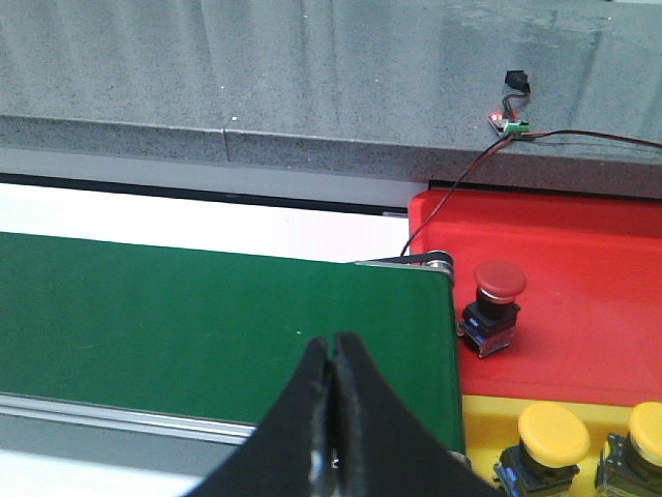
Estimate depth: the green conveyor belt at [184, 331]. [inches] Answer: 13.8 in
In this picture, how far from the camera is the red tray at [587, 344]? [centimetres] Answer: 42.9 cm
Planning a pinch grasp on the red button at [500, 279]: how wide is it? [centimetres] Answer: 3.7 cm
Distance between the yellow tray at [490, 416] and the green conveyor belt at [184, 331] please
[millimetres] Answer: 217 mm
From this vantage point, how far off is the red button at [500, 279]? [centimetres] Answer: 38.3 cm
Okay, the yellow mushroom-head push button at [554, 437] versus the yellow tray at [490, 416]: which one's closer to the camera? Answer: the yellow mushroom-head push button
